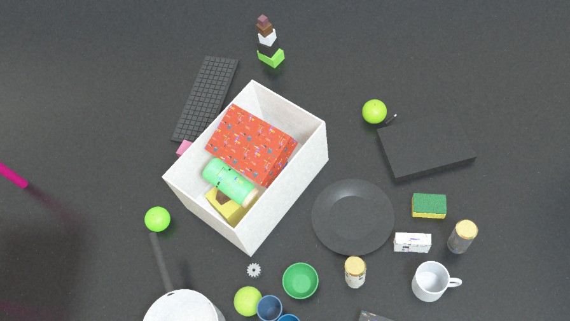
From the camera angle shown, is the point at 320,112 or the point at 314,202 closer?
the point at 314,202

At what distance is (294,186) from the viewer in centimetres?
136.7

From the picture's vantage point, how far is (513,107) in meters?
1.495

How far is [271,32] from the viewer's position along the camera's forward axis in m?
1.577

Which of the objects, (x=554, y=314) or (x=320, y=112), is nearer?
(x=554, y=314)

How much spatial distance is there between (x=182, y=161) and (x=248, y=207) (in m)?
0.236

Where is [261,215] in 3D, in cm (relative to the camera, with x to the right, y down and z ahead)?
(-6.3, 14.6, 127.3)

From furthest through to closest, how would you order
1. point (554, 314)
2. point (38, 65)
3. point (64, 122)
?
point (38, 65) > point (64, 122) > point (554, 314)

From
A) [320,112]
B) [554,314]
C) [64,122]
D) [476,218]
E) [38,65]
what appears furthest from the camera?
[38,65]

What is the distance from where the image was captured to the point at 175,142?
1.586m

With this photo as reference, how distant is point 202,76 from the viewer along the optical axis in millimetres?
1682

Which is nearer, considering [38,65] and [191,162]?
[191,162]

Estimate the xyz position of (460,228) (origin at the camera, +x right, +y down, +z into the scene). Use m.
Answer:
(0.440, 0.170, 1.204)

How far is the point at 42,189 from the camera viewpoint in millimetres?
1567

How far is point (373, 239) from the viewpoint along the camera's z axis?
1.345 metres

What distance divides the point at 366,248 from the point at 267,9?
987mm

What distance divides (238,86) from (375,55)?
19.12 inches

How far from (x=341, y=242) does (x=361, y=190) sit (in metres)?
0.172

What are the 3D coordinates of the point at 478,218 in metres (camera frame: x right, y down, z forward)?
(0.542, 0.161, 1.347)

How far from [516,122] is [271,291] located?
894mm

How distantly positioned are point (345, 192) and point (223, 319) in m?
0.494

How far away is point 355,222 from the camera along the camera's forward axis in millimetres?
1381

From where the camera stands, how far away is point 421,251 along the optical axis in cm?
131.1
